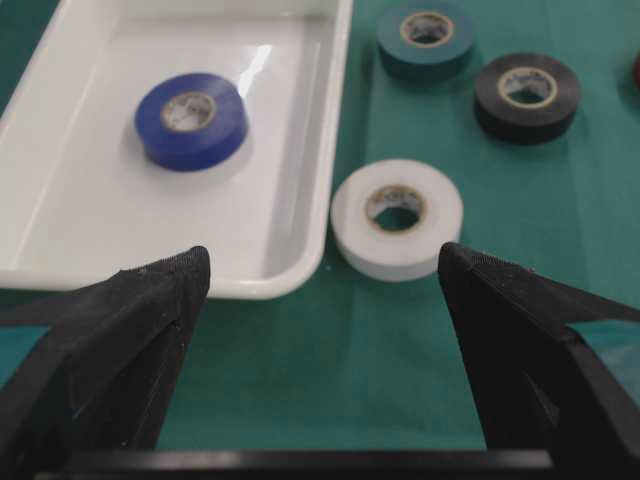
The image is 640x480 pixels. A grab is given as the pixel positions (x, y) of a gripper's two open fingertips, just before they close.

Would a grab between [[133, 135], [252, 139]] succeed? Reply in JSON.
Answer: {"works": true}

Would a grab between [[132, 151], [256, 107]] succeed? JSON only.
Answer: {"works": true}

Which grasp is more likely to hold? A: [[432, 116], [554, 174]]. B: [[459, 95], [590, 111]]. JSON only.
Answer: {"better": "B", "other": "slips"}

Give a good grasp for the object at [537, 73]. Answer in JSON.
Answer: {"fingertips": [[457, 91], [593, 114]]}

